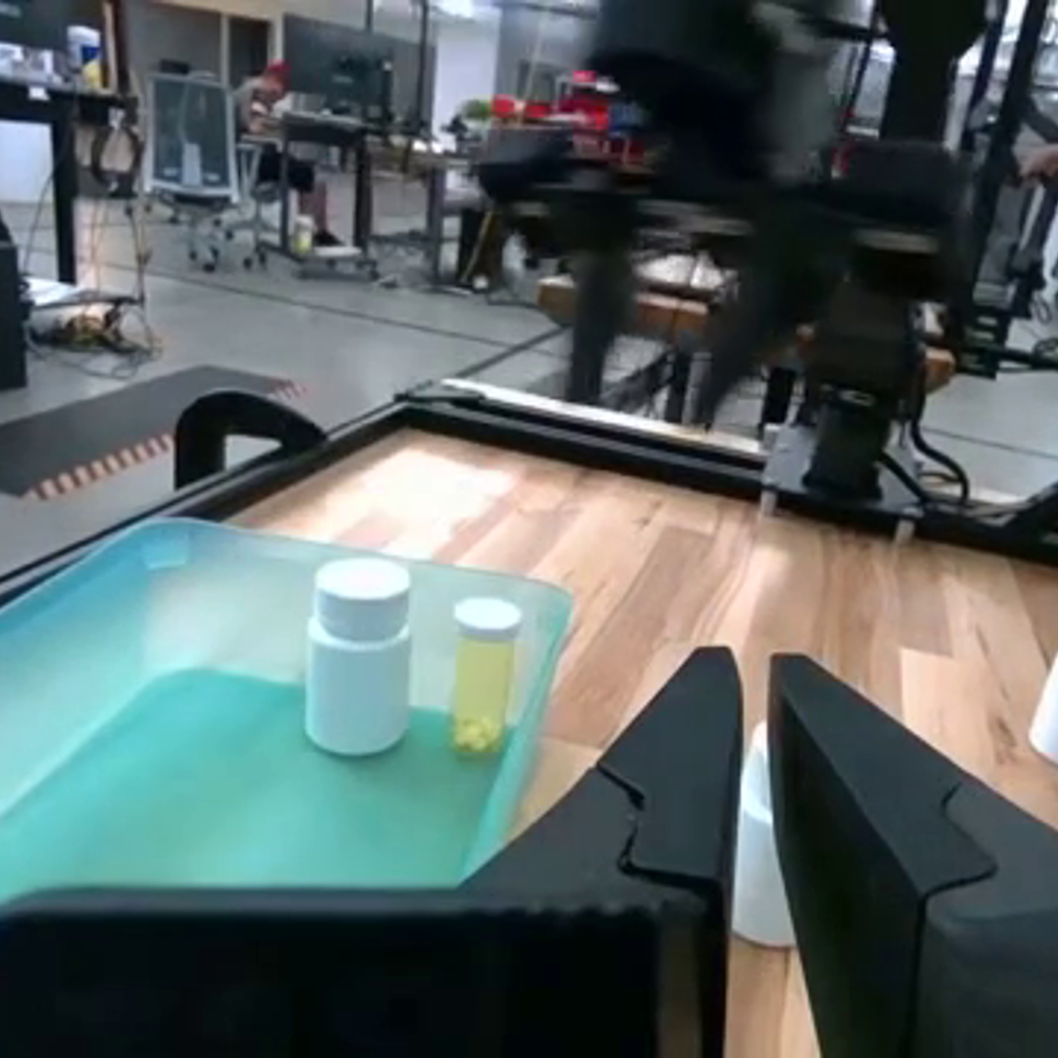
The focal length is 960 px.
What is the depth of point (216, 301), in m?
4.833
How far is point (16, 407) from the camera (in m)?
3.104
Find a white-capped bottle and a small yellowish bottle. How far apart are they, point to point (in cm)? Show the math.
White-capped bottle: pixel (362, 586), depth ≈ 36.9 cm
Small yellowish bottle: pixel (486, 615), depth ≈ 38.2 cm
Gap in the image plane ≈ 4.7 cm
Depth gap = 38.2 - 36.9 = 1.3 cm
Straight-line distance = sqrt(gap in the image plane^2 + depth gap^2) = sqrt(4.7^2 + 1.3^2) = 4.9 cm
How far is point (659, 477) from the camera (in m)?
0.781
